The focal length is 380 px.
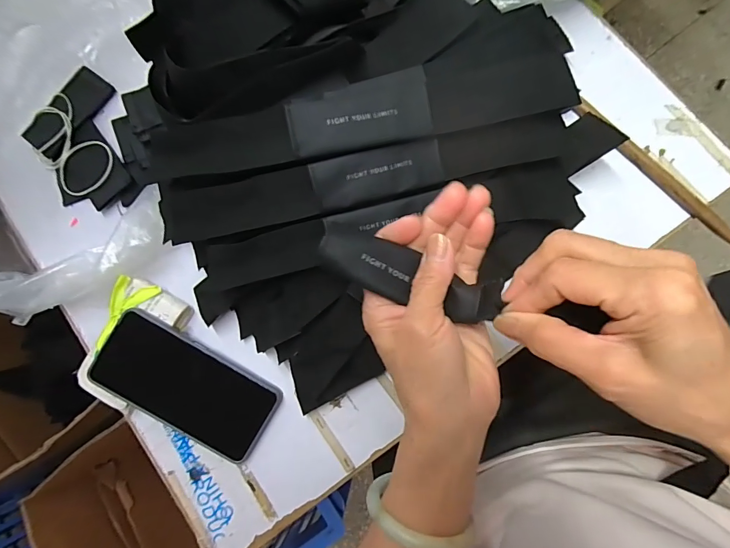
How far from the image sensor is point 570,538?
242mm

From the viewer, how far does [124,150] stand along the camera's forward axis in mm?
407

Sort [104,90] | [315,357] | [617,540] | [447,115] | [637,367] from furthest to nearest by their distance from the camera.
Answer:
[104,90] > [315,357] > [447,115] > [617,540] > [637,367]

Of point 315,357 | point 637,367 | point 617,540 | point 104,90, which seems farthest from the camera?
point 104,90

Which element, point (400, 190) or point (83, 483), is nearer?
point (400, 190)

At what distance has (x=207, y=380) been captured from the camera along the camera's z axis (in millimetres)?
352

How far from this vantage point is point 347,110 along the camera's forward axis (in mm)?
277

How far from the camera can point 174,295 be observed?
0.38 m

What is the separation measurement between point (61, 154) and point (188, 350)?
26.5cm

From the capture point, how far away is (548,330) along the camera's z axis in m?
0.19

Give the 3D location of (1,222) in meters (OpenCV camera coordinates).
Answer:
(-0.401, -0.057, 0.422)

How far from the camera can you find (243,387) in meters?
0.35

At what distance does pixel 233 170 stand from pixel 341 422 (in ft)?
0.80

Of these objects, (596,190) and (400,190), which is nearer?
(400,190)

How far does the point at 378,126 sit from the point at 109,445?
97.4 centimetres

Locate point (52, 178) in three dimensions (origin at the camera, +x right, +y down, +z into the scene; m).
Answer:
(-0.335, -0.103, 0.410)

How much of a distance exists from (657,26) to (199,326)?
4.549 feet

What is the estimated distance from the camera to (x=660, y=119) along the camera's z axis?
0.36 meters

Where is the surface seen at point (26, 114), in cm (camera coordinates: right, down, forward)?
(-37.9, -17.8, 42.8)

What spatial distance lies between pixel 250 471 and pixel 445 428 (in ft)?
0.80

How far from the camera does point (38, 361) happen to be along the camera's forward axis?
93.4 centimetres

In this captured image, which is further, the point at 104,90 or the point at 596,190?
the point at 104,90
